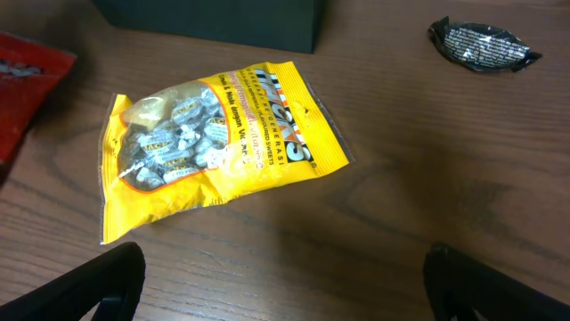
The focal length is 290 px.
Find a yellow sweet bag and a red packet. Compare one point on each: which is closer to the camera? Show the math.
Yellow sweet bag: pixel (230, 136), depth ≈ 18.8 cm
Red packet: pixel (36, 65), depth ≈ 24.3 cm
Depths: 18.8 < 24.3
Closer to the camera: yellow sweet bag
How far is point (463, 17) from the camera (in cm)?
26.2
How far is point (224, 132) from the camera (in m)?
0.189
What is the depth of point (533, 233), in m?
0.189
